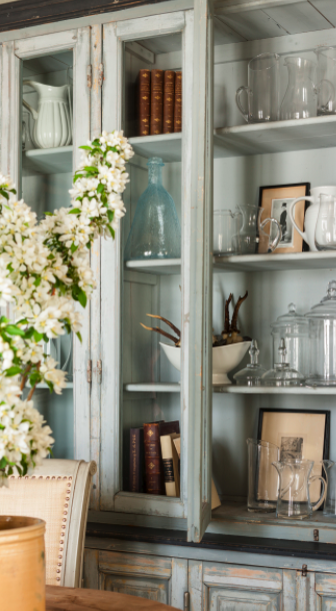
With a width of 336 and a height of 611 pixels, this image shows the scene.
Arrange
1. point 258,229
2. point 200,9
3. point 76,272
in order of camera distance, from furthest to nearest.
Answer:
point 258,229 → point 200,9 → point 76,272

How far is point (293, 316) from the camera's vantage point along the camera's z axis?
6.83ft

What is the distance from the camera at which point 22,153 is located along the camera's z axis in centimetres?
217

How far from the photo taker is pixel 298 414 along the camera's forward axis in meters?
2.10

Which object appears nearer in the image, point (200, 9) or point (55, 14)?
point (200, 9)

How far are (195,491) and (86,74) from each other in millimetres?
1397

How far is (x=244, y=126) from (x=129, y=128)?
380 mm

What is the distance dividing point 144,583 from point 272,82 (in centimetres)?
164

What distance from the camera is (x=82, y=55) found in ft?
6.80

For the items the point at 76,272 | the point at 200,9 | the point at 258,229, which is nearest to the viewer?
the point at 76,272

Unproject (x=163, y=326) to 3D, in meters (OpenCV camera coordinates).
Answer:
(-0.01, 0.07, 1.97)

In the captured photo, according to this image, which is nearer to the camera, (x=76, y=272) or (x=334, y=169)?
(x=76, y=272)

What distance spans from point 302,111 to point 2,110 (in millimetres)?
1053

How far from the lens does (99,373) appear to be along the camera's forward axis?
200cm

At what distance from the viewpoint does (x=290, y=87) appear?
1.99 metres

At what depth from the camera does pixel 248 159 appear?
7.44 feet

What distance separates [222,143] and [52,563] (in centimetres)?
139

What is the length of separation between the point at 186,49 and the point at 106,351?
3.28 feet

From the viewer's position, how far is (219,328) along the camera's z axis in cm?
225

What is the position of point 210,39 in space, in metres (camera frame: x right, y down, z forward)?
(0.12, -0.78, 1.77)

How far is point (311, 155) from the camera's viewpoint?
2.18m

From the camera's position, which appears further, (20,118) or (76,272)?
(20,118)

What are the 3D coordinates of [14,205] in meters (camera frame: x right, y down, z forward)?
(-0.18, -0.12, 0.72)
